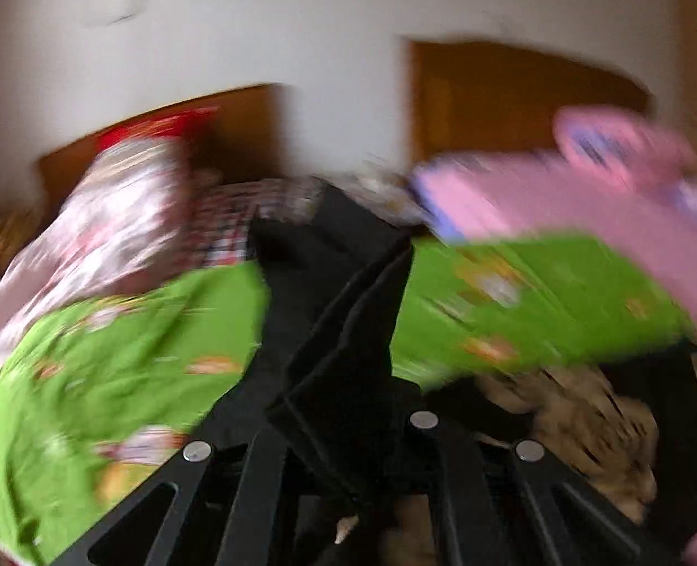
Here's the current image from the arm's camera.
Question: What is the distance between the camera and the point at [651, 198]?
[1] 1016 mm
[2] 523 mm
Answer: 1

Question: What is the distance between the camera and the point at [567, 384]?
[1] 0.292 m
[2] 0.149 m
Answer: 1

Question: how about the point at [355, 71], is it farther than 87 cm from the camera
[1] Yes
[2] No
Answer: 1

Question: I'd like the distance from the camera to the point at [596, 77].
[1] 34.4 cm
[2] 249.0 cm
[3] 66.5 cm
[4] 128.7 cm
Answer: 4

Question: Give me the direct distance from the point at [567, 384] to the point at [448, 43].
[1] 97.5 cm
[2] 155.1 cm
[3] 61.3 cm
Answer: 2

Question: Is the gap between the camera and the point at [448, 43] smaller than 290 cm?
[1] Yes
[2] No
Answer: 1

